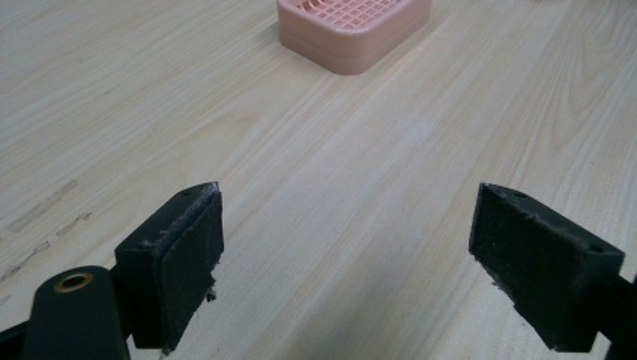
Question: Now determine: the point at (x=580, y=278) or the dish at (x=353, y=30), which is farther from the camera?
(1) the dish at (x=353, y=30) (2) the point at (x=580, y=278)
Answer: (1)

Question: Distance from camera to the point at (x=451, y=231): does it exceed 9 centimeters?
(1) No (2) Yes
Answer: (2)

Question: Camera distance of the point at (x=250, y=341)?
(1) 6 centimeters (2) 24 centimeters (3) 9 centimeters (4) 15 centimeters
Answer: (4)

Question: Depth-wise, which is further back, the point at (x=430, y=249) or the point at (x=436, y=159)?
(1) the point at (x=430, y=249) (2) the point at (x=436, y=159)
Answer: (2)

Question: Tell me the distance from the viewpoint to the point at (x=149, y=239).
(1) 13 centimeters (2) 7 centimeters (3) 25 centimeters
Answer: (2)

